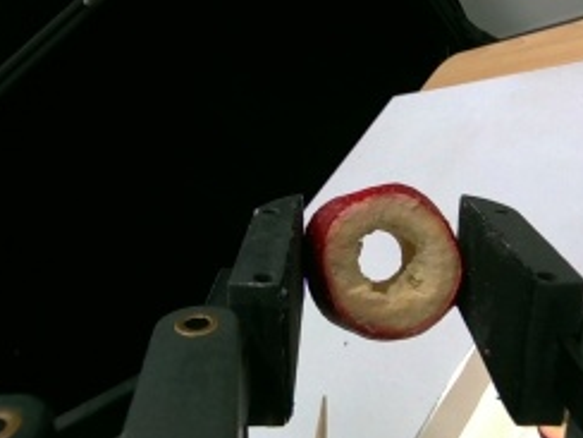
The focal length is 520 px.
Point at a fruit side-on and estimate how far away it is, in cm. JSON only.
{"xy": [388, 307], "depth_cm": 8.0}
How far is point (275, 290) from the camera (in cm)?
7.0
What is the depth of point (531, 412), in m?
0.074
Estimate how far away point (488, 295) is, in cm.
8.4
